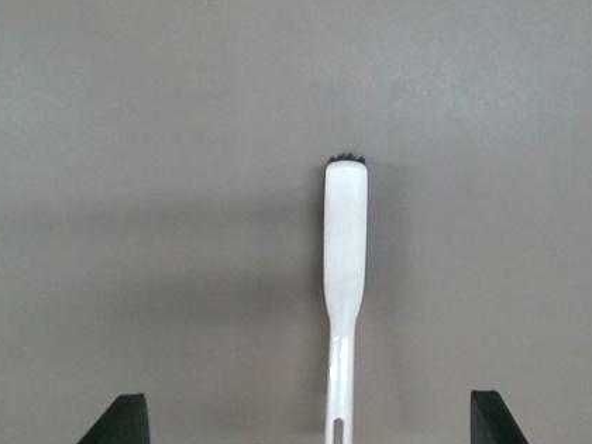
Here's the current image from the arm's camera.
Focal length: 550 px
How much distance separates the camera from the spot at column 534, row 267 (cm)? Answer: 53.4cm, roughly.
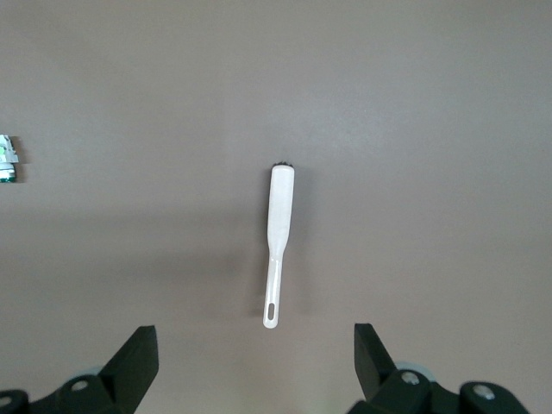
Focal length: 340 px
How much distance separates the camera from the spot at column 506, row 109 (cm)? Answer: 59.1cm, roughly.
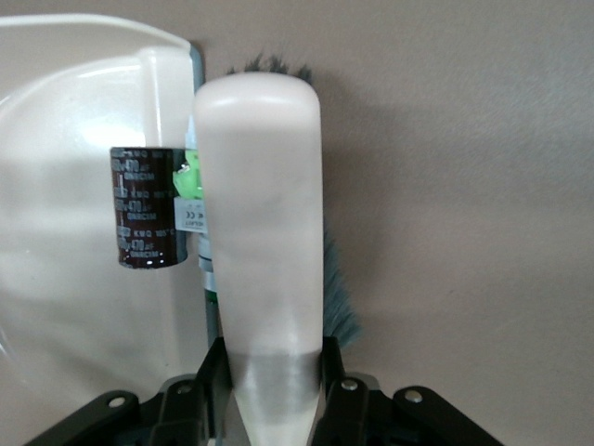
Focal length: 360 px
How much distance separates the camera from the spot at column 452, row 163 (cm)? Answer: 15.2cm, roughly.
